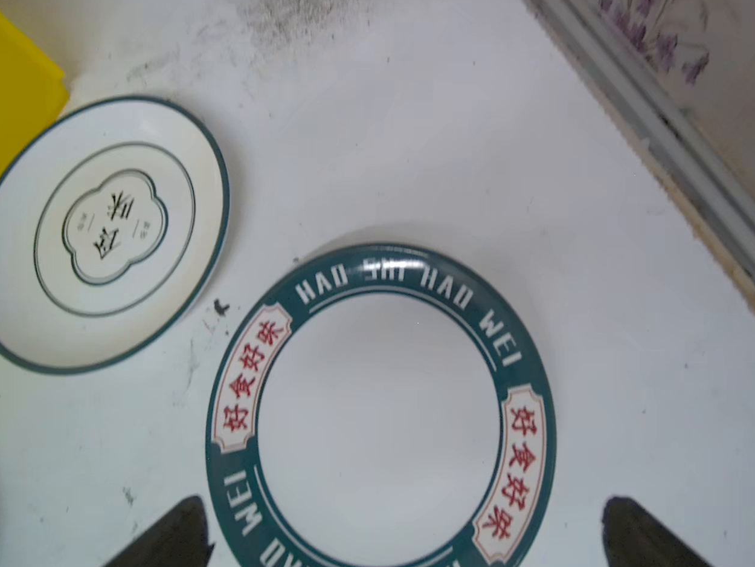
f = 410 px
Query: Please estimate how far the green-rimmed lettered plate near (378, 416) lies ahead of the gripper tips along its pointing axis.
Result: around 4.3 in
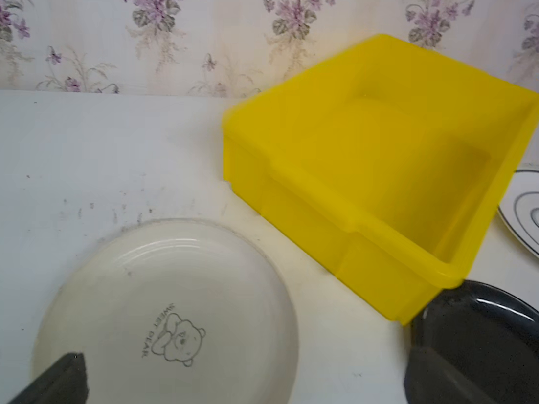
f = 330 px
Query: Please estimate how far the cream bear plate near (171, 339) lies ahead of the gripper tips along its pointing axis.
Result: around 5.1 in
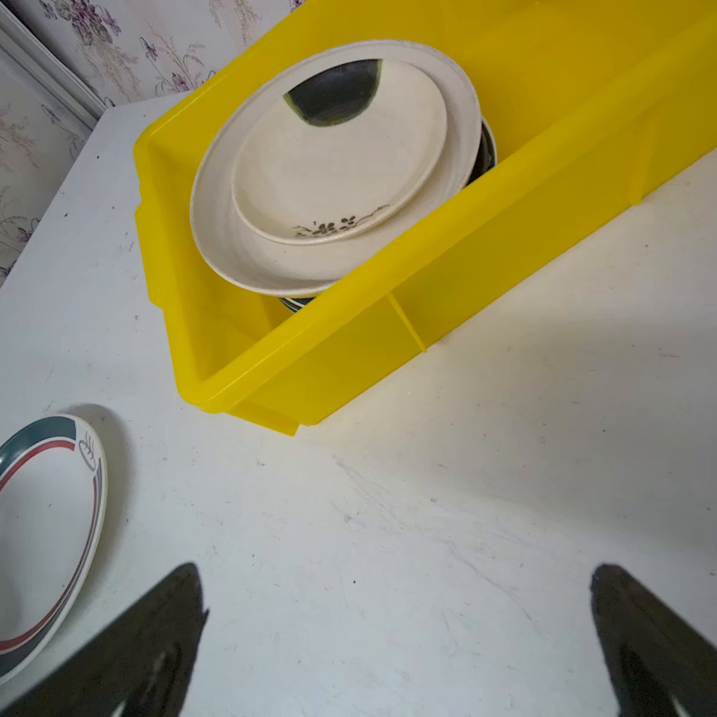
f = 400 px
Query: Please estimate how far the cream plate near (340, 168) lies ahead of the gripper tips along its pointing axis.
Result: around 9.5 in
